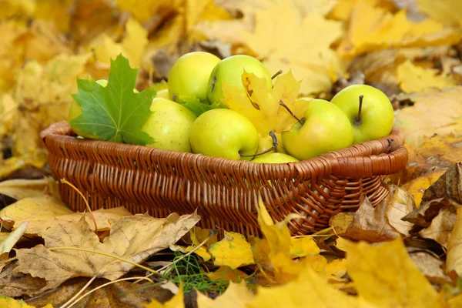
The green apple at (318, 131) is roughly 0.07 meters across.
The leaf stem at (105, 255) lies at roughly 0.76 meters from the camera.
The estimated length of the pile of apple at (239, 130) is 0.36 meters.
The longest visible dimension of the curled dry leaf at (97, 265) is 0.20 meters.
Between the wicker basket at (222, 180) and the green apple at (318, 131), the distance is 0.12 meters.
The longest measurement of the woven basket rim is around 0.38 meters.
